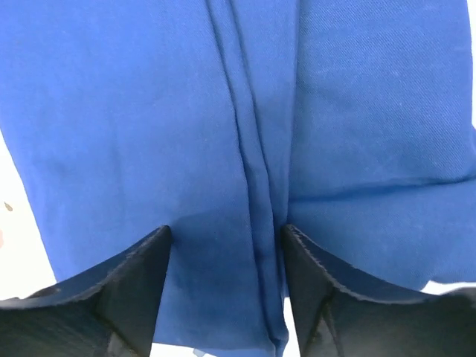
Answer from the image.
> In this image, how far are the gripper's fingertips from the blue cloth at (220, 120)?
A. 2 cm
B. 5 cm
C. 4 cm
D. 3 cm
B
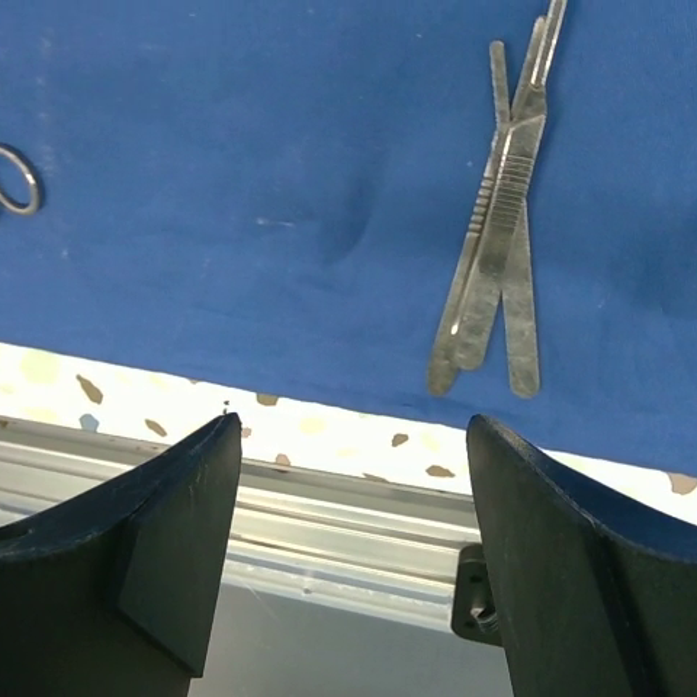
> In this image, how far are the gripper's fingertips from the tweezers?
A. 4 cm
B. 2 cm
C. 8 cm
C
